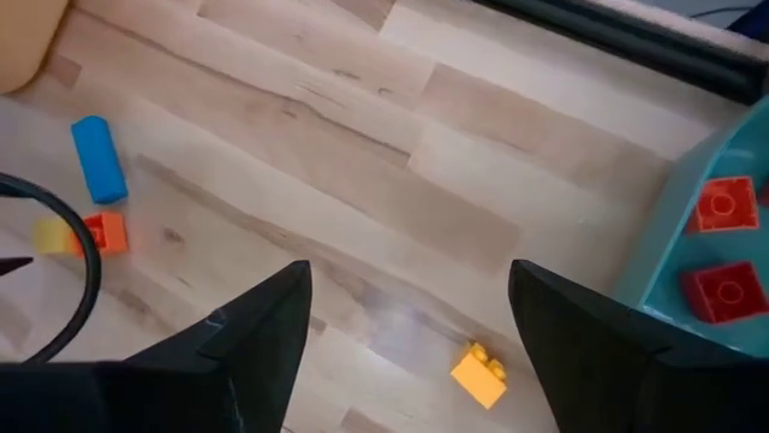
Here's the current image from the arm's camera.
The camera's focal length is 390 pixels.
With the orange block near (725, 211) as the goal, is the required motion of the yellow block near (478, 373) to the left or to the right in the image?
Right
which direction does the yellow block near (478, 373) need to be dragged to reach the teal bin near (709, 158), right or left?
Right
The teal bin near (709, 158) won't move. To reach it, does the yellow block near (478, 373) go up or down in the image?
Up
